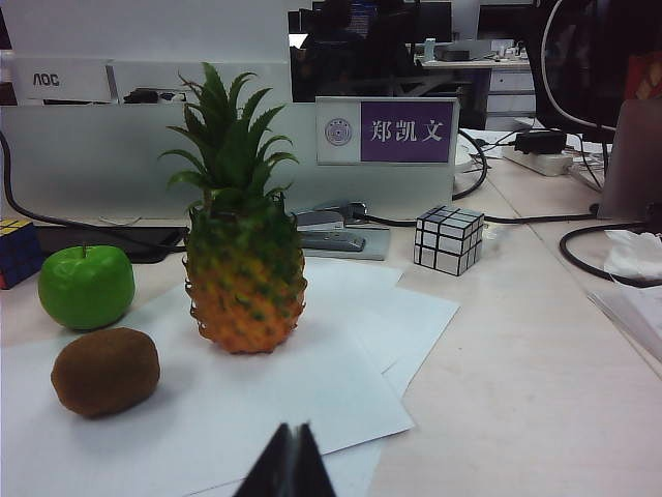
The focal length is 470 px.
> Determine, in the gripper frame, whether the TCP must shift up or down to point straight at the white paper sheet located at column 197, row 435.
down
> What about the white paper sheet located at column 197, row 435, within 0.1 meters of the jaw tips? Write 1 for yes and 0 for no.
0
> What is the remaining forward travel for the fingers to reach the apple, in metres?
0.263
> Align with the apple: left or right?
left
